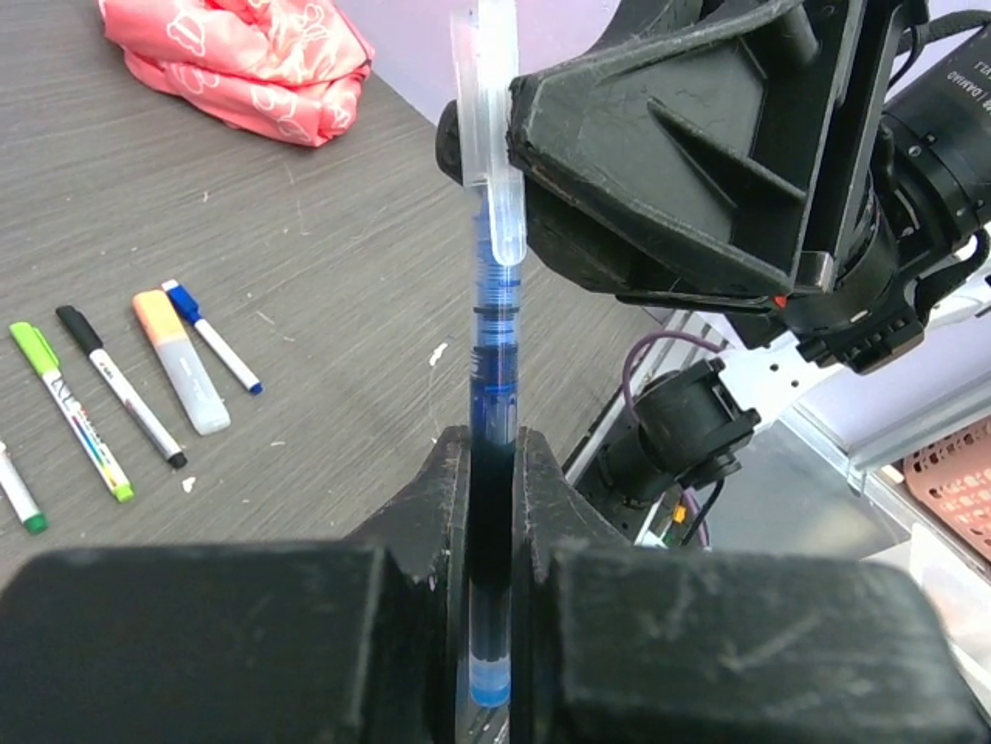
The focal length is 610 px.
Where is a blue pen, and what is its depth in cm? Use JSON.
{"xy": [183, 303], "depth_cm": 44.8}
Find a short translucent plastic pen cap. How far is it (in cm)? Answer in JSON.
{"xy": [483, 31], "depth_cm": 9.8}
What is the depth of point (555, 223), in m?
0.135
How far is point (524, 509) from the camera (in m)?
0.094
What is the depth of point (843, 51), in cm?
14.3
